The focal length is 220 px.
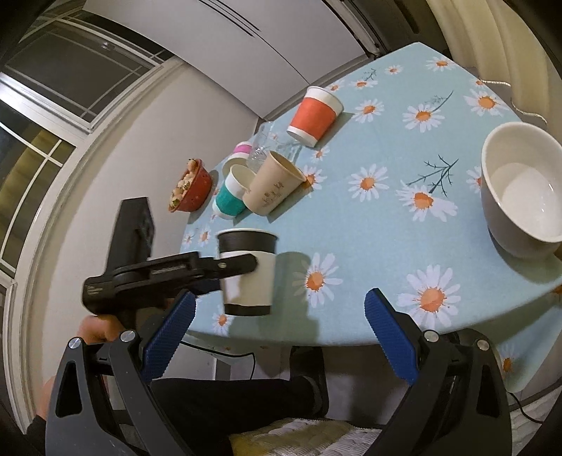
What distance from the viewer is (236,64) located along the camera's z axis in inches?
46.18

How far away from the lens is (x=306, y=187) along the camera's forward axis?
0.32 metres

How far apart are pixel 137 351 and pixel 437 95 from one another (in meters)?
0.40

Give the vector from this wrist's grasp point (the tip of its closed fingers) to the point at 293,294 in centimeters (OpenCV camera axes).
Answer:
(1.7, 3.8, 12.8)

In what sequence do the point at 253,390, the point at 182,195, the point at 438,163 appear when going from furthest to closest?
the point at 182,195
the point at 253,390
the point at 438,163

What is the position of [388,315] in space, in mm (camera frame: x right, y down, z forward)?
(49, 37, 82)

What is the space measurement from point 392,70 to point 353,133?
18.5cm

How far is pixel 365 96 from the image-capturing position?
0.30m

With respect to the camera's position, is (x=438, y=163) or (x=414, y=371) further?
(x=438, y=163)

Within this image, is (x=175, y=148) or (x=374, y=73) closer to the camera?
(x=374, y=73)

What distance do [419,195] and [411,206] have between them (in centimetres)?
1.5

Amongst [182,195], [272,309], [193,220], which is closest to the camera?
[272,309]

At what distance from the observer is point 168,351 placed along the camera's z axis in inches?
2.90

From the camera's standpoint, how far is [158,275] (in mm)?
150

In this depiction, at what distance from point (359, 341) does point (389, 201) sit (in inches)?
5.91

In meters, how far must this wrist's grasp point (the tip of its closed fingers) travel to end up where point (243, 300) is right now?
0.10

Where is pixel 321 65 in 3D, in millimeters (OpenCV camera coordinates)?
(304, -1182, 1162)

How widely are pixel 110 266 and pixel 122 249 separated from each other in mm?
20

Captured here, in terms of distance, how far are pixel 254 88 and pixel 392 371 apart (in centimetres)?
180.8

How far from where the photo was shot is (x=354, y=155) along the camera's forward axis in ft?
0.90

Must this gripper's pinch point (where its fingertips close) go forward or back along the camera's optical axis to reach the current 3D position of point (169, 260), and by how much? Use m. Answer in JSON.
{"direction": "forward", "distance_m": 0.027}

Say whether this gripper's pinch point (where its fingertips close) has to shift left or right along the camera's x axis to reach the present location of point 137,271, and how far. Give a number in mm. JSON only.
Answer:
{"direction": "left", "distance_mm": 115}

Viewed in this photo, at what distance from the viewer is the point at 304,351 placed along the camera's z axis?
24.19 inches

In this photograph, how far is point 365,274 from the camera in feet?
0.67

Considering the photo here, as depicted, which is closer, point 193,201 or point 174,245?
point 193,201

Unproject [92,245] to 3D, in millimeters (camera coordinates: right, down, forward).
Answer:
(-689, 43, 578)

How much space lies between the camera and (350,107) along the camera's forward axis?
0.32m
